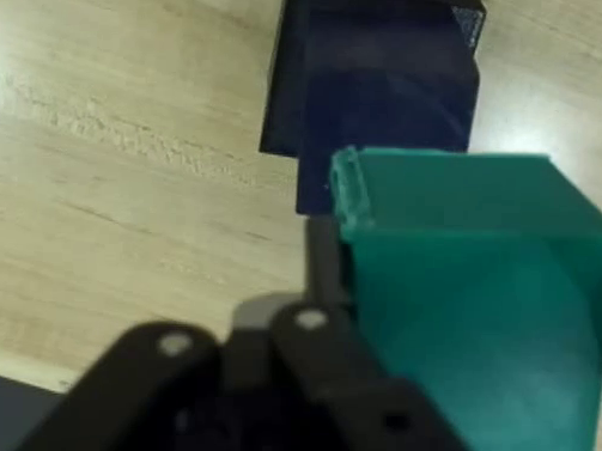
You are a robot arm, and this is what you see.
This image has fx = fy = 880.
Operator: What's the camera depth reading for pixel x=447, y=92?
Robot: ~0.246 metres
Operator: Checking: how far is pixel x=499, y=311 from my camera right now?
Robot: ~0.151 metres
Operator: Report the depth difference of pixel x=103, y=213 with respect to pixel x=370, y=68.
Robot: ~0.166 metres
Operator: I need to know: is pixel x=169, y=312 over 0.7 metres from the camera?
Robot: nope
